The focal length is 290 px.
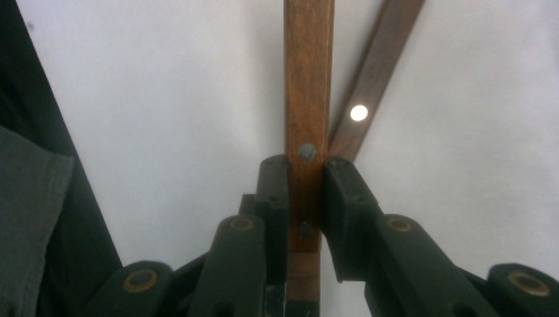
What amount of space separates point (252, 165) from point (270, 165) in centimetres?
4.0

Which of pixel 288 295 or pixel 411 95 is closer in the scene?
pixel 288 295

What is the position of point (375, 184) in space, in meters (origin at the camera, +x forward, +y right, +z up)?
(0.131, 0.044, -0.011)

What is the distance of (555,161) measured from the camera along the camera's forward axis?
0.429ft

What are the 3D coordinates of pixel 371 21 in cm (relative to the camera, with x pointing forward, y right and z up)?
(12.9, 4.2, 6.2)

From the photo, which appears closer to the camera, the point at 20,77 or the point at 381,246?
the point at 381,246

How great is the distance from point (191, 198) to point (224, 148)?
0.028m

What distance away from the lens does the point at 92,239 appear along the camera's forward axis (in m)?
0.182

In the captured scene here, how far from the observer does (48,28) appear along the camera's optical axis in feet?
0.419

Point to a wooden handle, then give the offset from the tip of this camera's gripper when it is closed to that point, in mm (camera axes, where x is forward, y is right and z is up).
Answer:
[307,79], offset (-30, -1, 31)

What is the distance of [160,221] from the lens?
132mm

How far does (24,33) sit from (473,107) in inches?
8.53

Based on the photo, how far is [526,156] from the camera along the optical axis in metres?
0.131

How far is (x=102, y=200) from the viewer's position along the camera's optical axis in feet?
0.429

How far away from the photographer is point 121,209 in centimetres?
13.1

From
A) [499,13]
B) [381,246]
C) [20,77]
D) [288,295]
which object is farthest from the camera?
[20,77]

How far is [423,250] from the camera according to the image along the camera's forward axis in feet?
0.198

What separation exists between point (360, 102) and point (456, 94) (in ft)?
0.147
